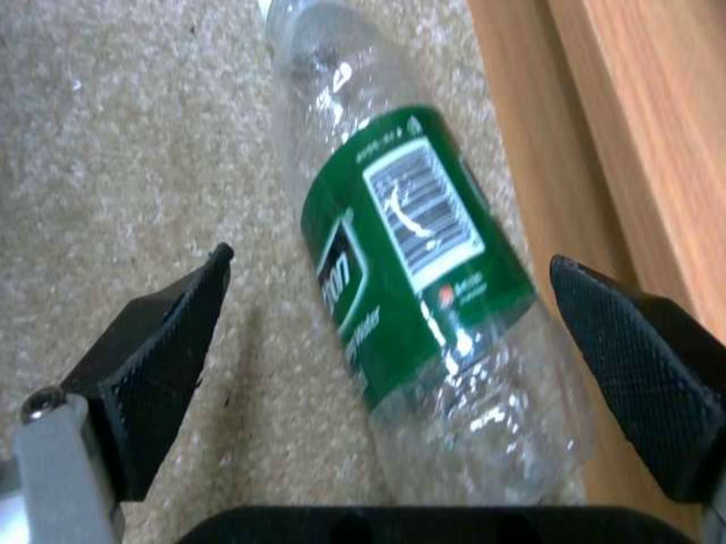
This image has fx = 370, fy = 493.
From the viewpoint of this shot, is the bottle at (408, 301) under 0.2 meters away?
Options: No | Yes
Yes
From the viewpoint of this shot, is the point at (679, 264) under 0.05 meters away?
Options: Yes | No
No
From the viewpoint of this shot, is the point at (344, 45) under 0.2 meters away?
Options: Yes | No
Yes
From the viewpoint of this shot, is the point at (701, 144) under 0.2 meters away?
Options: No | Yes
Yes
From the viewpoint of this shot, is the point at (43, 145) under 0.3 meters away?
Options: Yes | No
Yes
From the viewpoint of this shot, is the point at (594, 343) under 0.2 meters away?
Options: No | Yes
Yes
